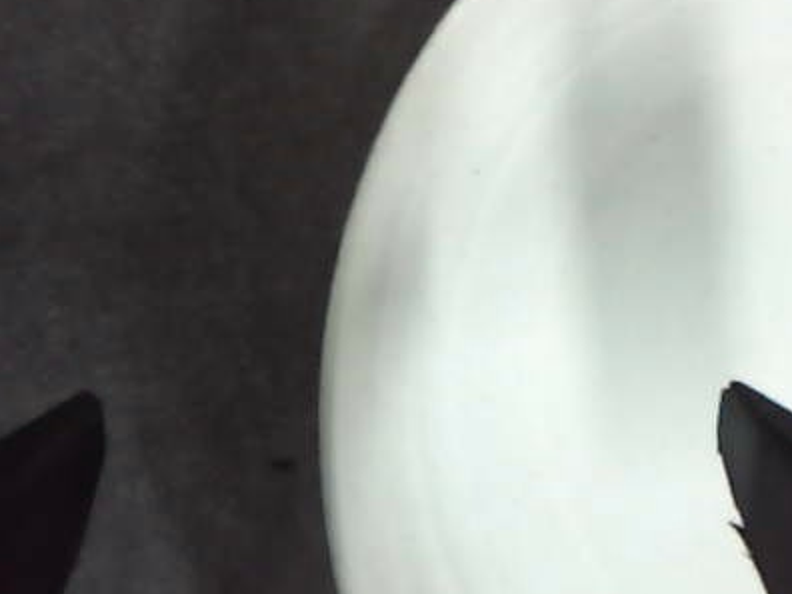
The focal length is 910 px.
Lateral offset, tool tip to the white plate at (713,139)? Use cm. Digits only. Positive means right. 5.5
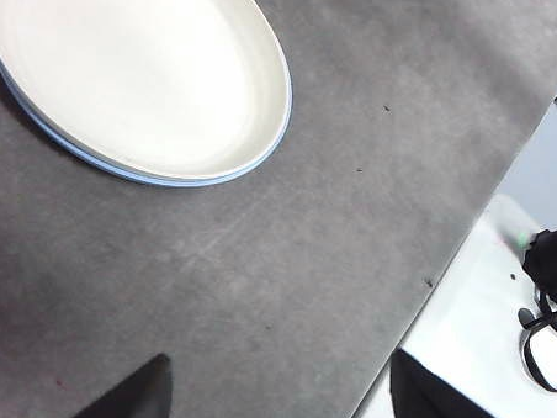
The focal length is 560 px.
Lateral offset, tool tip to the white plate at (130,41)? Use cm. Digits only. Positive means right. -10.7
